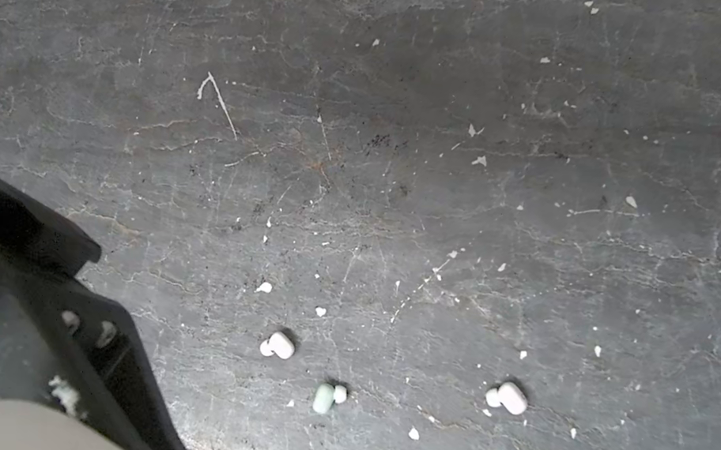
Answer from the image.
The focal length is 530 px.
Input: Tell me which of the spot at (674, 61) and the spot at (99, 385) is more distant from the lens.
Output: The spot at (674, 61).
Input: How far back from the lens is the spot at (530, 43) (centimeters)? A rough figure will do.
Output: 44 cm.
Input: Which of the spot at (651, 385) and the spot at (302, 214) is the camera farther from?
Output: The spot at (302, 214).
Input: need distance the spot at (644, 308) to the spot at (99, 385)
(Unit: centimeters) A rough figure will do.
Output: 37 cm.
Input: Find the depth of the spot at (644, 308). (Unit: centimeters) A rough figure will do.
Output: 38 cm.
